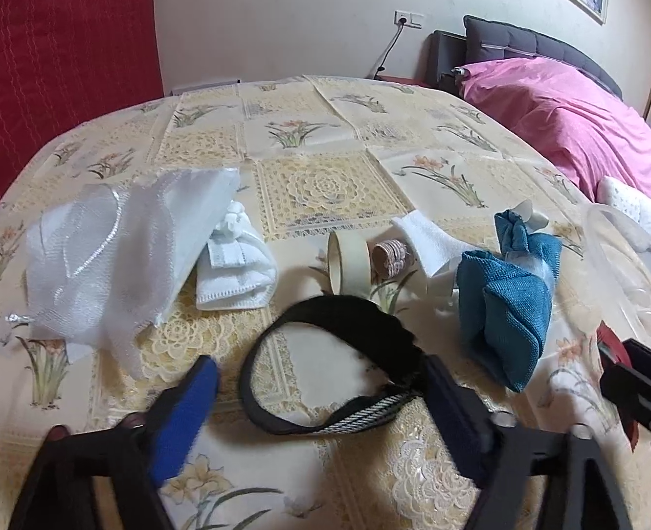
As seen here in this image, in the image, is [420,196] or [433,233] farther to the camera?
[420,196]

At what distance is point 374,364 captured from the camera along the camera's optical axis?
131 millimetres

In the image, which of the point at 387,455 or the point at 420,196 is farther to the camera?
the point at 420,196

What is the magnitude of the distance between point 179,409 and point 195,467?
0.141 ft

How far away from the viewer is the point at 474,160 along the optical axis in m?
0.284

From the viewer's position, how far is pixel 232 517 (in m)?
0.081

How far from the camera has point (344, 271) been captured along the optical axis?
0.126 meters

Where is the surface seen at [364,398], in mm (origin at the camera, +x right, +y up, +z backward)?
(15, -50, -105)

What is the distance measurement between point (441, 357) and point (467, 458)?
0.240ft

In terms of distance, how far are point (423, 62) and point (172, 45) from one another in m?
1.418

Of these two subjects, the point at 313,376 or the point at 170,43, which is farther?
the point at 170,43

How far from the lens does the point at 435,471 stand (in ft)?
0.320

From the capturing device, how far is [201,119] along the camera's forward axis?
1.001ft

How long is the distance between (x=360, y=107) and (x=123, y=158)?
28.8cm

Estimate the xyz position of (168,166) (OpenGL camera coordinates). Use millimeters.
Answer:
(-137, 87, -229)

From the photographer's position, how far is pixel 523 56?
1141 millimetres

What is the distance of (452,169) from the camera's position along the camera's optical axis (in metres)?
0.261

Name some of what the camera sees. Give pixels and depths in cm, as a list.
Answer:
- black headband (343, 368): 12.9 cm
- folded white cloth (235, 270): 13.7 cm
- sheer white bag (113, 265): 12.6 cm
- tape roll (348, 263): 12.6 cm
